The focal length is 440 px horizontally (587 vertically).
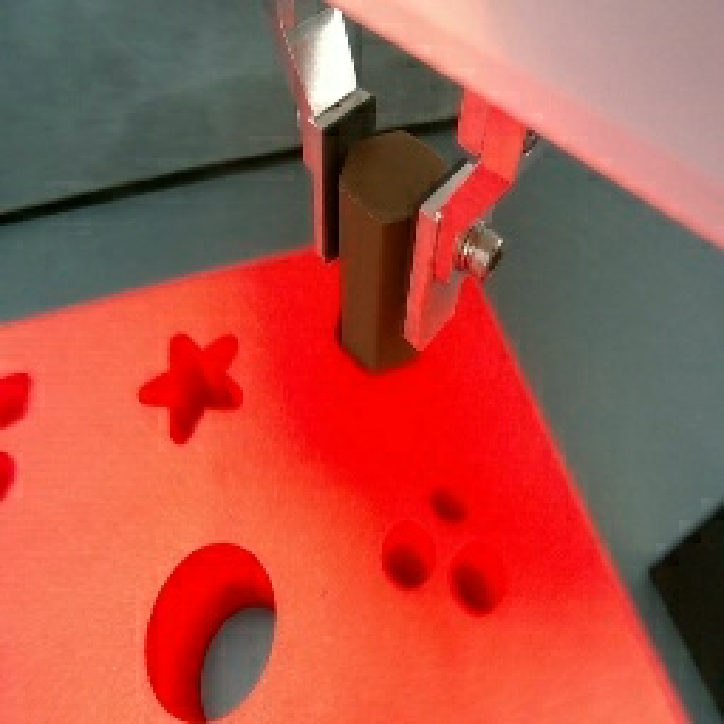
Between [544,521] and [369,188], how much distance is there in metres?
0.089

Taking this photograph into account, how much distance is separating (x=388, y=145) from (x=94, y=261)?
218mm

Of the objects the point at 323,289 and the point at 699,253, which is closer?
the point at 323,289

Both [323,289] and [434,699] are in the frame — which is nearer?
[434,699]

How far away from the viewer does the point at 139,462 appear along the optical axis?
0.146 metres

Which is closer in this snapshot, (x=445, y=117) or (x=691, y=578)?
(x=691, y=578)

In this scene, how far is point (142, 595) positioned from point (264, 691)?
4.2 cm

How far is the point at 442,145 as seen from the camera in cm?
32.2

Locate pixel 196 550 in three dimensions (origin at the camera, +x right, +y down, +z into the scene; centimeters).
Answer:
(-4.7, 4.1, 13.2)

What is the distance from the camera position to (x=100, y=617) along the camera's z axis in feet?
0.404

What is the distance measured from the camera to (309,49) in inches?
4.68

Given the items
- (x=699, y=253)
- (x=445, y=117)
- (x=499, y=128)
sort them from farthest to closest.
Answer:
(x=445, y=117)
(x=699, y=253)
(x=499, y=128)

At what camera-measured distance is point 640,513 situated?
187 mm

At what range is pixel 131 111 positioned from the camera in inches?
11.26

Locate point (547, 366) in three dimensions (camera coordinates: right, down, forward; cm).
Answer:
(9.9, 0.0, 22.5)

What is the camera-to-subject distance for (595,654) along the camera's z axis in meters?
0.112

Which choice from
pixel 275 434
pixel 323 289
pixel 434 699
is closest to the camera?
pixel 434 699

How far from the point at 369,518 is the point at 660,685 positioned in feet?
0.262

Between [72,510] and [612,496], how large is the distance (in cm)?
20.8

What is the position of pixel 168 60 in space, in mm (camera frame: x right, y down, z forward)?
(-120, -149, 285)

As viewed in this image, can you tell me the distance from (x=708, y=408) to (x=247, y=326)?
0.713 ft

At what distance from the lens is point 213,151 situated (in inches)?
11.71

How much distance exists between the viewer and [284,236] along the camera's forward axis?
0.276 metres
